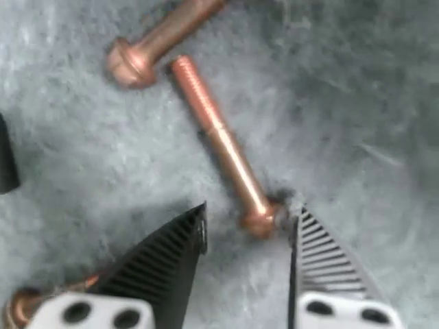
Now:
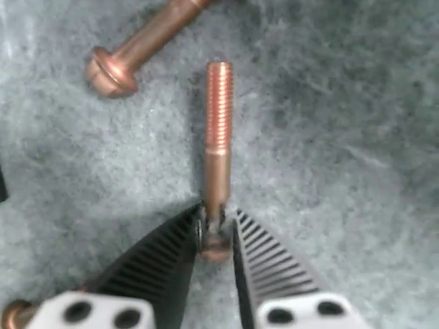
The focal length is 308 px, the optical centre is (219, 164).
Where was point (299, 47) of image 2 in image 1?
[320, 45]
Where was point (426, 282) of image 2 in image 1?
[430, 278]
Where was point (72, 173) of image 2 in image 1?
[86, 163]
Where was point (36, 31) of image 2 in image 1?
[55, 19]
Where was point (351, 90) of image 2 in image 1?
[368, 89]
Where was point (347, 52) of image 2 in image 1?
[367, 53]
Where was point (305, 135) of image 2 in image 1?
[321, 132]
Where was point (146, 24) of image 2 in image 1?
[166, 16]
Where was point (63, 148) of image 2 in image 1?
[78, 138]
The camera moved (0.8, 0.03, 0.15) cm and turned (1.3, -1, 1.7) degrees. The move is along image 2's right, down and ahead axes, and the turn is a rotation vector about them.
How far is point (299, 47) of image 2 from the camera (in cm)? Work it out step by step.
Same point in image 1: (320, 45)
Lens distortion: small
With the camera's turn undone = (320, 45) rotated by (-1.3, 1, -1.7) degrees = (322, 49)
Disparity in x = 322 − 299 = 23 px
Pixels from centre = 322 − 219 = 103 px
Depth = (focal length × move right − pixels from centre × move ahead) / disparity = (308 × 0.8 − 103 × 0.15) / 23 = (246.4 − 15.45) / 23 = 230.95 / 23 = 10.0 cm
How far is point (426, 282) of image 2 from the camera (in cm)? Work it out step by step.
Same point in image 1: (430, 278)
Lens distortion: small
With the camera's turn undone = (430, 278) rotated by (-1.3, 1, -1.7) degrees = (443, 281)
Disparity in x = 443 − 426 = 17 px
Pixels from centre = 443 − 219 = 224 px
Depth = (focal length × move right − pixels from centre × move ahead) / disparity = (308 × 0.8 − 224 × 0.15) / 17 = (246.4 − 33.6) / 17 = 212.8 / 17 = 12.5 cm
